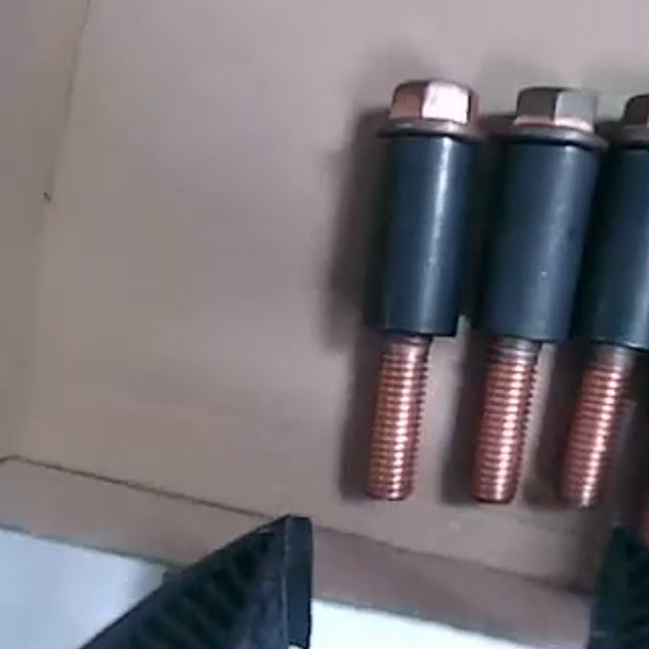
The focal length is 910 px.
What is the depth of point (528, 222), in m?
0.166
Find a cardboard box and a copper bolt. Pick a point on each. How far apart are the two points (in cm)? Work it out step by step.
Cardboard box: at (118, 343), depth ≈ 18.7 cm
Copper bolt: at (609, 374), depth ≈ 17.3 cm
Difference across the image ≈ 9.6 cm
Depth difference = 18.7 − 17.3 = 1.4 cm
Distance = √(difference across the image² + depth difference²) = √(9.6² + 1.4²) = 9.7 cm
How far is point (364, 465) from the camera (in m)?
0.189
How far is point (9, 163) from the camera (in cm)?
16.3
